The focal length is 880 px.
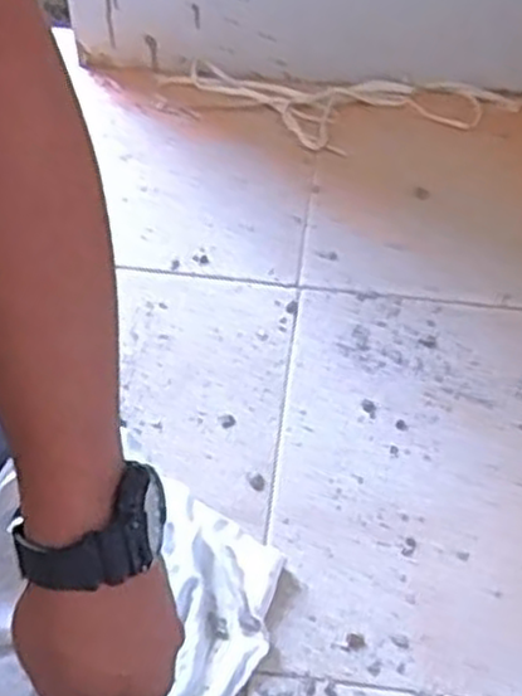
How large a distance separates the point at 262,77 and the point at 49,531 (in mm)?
605

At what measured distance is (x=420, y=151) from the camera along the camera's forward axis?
825mm

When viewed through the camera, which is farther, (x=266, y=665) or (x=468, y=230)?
(x=468, y=230)

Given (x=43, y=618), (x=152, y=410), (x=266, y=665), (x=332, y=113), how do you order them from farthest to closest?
(x=332, y=113)
(x=152, y=410)
(x=266, y=665)
(x=43, y=618)

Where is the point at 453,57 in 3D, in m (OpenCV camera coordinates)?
(0.189, -0.285, 0.869)

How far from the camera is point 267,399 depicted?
0.652 meters

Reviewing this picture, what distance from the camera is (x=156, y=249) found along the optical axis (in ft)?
2.412

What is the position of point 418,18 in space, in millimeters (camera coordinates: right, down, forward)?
(151, -317, 851)

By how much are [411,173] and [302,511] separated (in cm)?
35.7

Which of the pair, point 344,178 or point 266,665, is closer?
point 266,665

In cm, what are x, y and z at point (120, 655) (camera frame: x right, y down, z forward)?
(-6.6, 14.5, 41.7)

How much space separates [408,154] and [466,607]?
430 millimetres

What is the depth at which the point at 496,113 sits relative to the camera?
0.859 meters

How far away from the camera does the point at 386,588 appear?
571 millimetres

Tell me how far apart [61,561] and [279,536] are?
0.749ft

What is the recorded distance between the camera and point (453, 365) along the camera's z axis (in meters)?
0.672

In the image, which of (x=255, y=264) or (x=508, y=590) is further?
(x=255, y=264)

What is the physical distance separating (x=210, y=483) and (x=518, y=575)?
213mm

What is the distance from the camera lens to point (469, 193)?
0.796m

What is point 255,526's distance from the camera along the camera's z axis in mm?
593

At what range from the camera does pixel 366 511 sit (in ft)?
1.971

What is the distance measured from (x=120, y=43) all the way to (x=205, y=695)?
61.9 cm

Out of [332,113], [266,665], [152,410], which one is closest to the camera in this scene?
[266,665]
